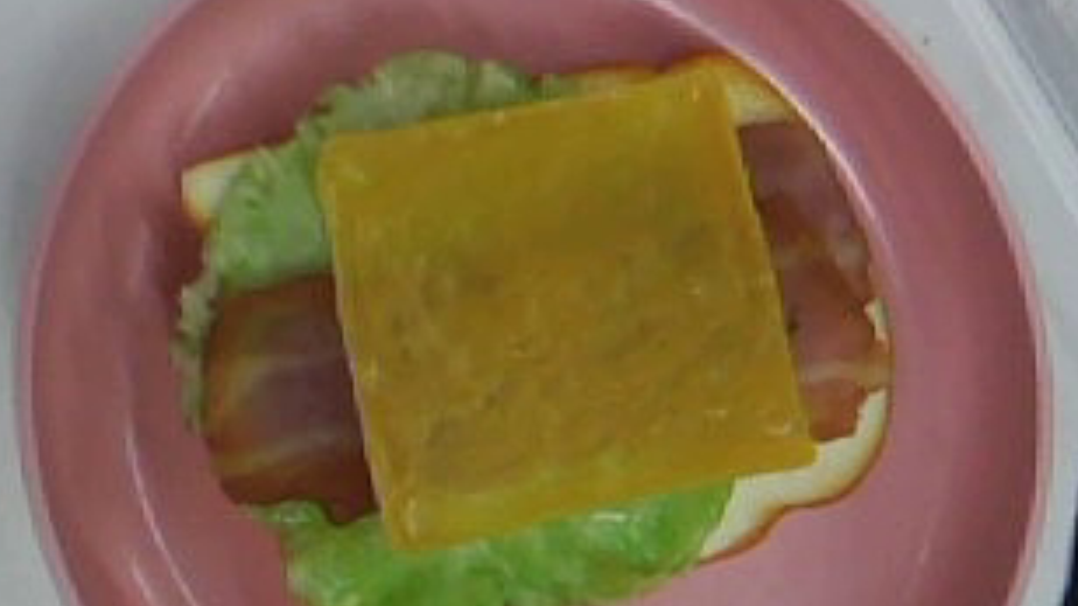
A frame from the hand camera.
To grasp the cheese slice at (558,299), the gripper must open about 8.6 cm.
From the viewpoint of this photo, the cheese slice at (558,299) is 33.8 cm away.
